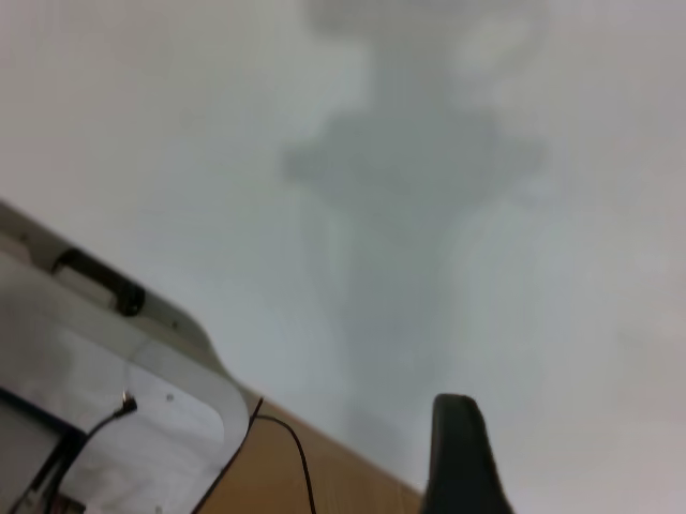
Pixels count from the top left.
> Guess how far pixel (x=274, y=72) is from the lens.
39.7 cm
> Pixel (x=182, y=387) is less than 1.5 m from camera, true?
Yes
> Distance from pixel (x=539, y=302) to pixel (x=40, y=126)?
34.3 cm
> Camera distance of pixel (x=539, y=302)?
45.1 cm
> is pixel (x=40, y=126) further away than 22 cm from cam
Yes
